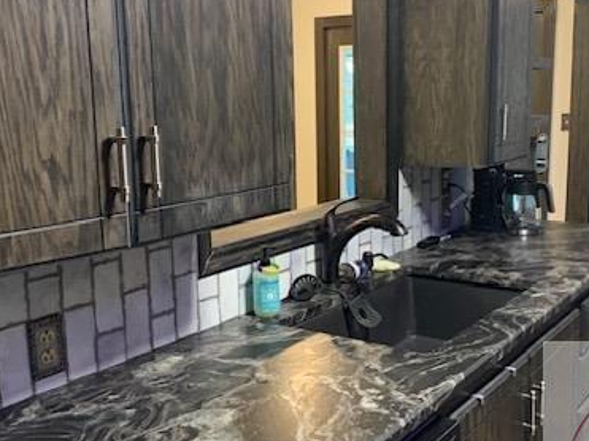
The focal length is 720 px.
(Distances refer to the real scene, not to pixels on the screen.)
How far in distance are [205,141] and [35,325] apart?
510 millimetres

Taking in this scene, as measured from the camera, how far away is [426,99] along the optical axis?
8.30ft

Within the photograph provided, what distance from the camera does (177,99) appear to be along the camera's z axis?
4.12ft

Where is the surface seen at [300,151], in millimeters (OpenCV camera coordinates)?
(49, -500, 5192)

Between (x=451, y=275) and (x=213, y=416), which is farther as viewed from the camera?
(x=451, y=275)

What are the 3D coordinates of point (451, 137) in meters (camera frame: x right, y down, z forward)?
(0.55, -0.29, 2.50)

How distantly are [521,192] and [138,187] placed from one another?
2185 mm

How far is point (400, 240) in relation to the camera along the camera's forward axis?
8.97ft

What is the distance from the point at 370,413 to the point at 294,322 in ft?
1.97

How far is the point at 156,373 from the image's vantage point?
5.13ft

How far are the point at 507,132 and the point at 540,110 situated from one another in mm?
2224

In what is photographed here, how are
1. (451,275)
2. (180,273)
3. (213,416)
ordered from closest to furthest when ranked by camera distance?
(213,416), (180,273), (451,275)

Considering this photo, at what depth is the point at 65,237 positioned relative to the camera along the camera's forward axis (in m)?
1.10

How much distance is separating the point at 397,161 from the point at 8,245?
1780 mm

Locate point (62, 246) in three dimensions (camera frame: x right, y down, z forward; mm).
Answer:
(-349, 40, 1101)

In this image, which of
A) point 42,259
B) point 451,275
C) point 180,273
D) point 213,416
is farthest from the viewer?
point 451,275

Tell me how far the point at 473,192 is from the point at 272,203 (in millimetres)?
1781

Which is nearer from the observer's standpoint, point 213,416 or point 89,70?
point 89,70

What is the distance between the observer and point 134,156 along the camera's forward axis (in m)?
1.19

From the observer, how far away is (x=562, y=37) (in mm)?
4726

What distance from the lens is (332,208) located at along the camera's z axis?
2.38 meters

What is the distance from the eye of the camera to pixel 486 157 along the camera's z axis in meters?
2.45

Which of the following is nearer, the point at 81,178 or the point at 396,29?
the point at 81,178
